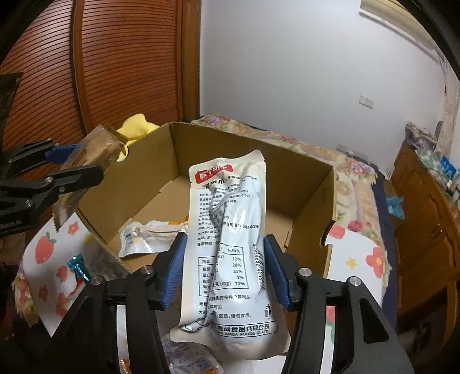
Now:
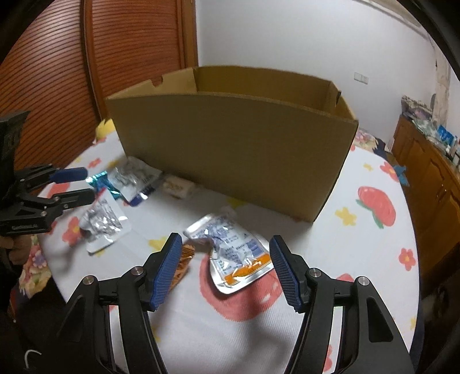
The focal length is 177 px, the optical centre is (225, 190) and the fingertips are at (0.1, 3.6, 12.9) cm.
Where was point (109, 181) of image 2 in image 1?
[85, 268]
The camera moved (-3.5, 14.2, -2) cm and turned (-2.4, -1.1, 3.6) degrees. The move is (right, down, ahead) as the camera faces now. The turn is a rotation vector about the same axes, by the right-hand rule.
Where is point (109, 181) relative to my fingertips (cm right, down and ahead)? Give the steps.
Same point in image 1: (85, 268)
Lens distortion: too large to triangulate
Depth: about 22.7 cm
Right of the camera: about -17.6 cm
Down from the camera: about -1.3 cm
From the fingertips = (right, down, depth) - fingertips = (-17.6, -1.3, 22.7) - (0.1, 3.6, 12.9) = (-17.7, -4.9, 9.8) cm
Between the fingers? no
